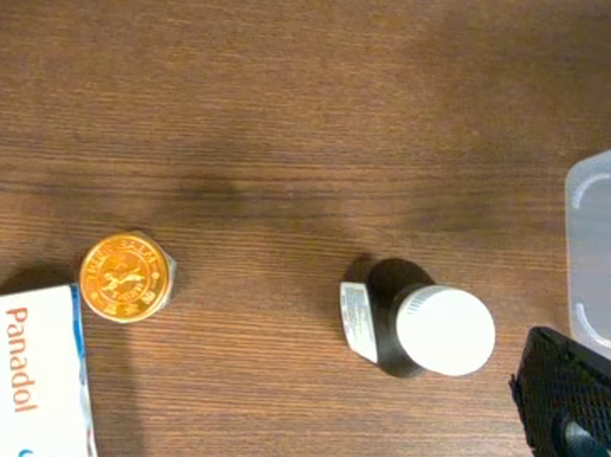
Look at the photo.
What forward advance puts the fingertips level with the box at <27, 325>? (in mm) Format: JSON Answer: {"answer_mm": 126}
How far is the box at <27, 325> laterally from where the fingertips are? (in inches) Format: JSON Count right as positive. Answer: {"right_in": -4}
